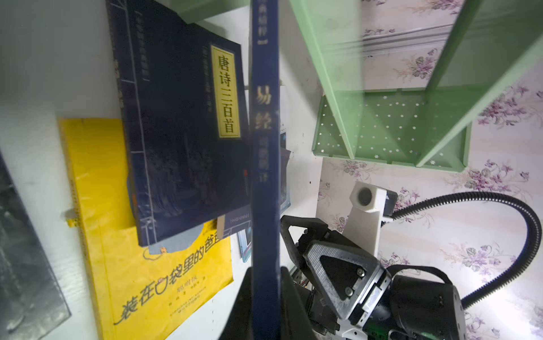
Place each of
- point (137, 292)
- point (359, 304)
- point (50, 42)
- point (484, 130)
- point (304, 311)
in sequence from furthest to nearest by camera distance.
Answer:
point (484, 130) → point (359, 304) → point (137, 292) → point (50, 42) → point (304, 311)

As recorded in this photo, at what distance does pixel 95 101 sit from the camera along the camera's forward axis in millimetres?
138

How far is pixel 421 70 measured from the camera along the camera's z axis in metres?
0.651

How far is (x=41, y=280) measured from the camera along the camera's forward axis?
11.7 cm

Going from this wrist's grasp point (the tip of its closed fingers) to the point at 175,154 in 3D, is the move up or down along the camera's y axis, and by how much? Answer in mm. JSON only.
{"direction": "up", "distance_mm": 62}

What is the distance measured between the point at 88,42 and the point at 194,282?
9.11 inches

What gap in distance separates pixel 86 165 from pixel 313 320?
0.548 meters

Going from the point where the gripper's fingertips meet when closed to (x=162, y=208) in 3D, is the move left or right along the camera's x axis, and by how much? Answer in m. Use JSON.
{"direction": "left", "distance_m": 0.086}

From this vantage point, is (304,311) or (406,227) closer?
(304,311)

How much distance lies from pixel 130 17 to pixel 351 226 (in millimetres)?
297

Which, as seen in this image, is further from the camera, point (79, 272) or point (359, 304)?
point (359, 304)

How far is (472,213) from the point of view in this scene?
0.605m

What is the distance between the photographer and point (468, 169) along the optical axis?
23.86 inches

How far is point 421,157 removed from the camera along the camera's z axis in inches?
16.79

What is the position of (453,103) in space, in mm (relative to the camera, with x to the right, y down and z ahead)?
(269, -86, 276)

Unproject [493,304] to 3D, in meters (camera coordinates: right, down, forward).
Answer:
(0.693, 0.390, 0.583)

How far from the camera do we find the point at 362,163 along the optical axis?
750mm

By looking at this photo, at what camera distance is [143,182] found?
5.74 inches

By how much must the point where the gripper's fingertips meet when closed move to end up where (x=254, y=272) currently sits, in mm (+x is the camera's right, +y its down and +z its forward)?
(-4, -19, -32)

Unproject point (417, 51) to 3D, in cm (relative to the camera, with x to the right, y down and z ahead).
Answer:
(51.3, -37.4, 65.3)

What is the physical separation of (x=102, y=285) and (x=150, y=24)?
194mm

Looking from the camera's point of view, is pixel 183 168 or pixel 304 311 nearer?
pixel 304 311

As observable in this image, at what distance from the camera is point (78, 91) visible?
130 mm

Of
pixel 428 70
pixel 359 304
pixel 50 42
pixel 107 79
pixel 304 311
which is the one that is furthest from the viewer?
pixel 428 70

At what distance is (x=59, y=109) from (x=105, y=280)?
0.120 meters

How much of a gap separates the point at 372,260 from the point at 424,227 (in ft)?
2.153

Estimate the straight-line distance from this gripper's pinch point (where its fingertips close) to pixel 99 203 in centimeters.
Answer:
13.1
